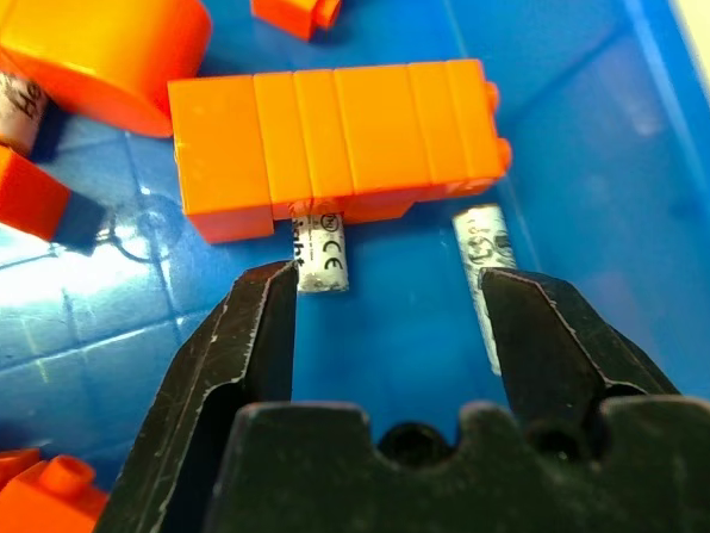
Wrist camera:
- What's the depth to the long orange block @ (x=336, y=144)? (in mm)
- 104 millimetres
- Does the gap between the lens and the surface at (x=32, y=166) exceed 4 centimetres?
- yes
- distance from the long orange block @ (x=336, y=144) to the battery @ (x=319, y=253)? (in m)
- 0.027 metres
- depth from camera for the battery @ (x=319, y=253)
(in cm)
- 11.7 centimetres
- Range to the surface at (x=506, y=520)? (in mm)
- 47 millimetres
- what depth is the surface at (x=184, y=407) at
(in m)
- 0.062 metres
